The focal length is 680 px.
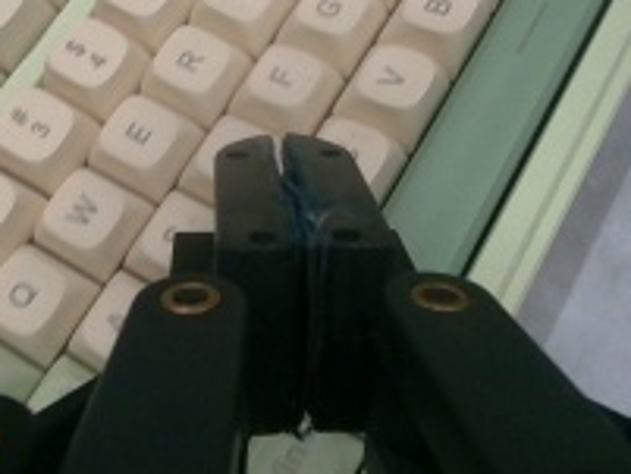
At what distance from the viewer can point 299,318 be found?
0.087 meters

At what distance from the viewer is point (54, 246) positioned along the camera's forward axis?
4.86 inches

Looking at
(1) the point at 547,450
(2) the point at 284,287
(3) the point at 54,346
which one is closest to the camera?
(1) the point at 547,450

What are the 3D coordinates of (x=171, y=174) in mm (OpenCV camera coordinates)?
(-28, -12, 131)

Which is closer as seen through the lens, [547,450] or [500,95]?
[547,450]

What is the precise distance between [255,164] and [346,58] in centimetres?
4.5

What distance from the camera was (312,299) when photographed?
8.5 centimetres

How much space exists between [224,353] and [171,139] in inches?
2.80

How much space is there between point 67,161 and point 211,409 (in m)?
0.084

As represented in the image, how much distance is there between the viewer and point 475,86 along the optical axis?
133 mm

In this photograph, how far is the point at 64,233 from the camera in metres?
0.122

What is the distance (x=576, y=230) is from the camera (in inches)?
5.94

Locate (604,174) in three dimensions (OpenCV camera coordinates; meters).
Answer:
(0.062, -0.014, 0.155)

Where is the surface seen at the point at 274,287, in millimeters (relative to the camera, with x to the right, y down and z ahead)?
(-5, 6, 84)

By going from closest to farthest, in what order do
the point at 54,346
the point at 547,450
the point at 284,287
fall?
the point at 547,450, the point at 284,287, the point at 54,346

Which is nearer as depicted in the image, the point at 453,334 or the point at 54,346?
the point at 453,334

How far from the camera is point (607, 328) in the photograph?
0.143 metres

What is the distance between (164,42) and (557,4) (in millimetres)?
78

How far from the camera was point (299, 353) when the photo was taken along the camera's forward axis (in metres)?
0.088

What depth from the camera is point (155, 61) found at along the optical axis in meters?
0.135

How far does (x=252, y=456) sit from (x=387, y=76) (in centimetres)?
7.4

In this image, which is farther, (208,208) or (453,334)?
(208,208)

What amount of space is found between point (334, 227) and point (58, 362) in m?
0.062
